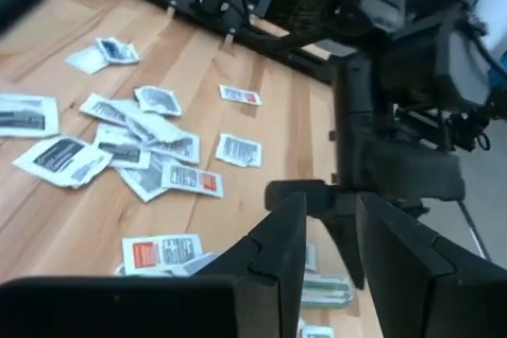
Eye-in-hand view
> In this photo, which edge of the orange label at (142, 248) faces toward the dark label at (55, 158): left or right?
left
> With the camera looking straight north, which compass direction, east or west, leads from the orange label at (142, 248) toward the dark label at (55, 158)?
west
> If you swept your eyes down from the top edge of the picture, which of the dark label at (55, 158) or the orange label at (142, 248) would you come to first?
the dark label
